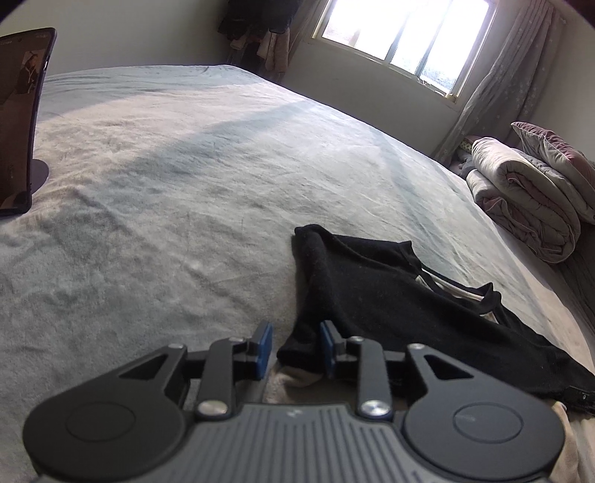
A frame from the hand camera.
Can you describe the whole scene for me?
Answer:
A robot gripper with blue-tipped fingers is over a bed with a greyish cover, facing a dark piece of clothing. Folded bedding is at the right, and a dark upright screen-like device stands at the left edge. Daylight comes in through a curtained window at the back, with clothes hanging near it.
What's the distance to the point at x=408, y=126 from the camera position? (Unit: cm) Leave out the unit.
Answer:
209.2
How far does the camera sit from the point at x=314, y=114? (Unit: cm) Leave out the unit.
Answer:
89.1
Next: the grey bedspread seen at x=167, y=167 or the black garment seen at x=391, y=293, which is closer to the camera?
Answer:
black garment
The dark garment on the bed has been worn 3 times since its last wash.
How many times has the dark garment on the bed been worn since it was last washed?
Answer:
3 times
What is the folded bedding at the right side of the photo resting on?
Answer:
The bed
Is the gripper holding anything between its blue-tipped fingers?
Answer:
No, its fingers look open and empty
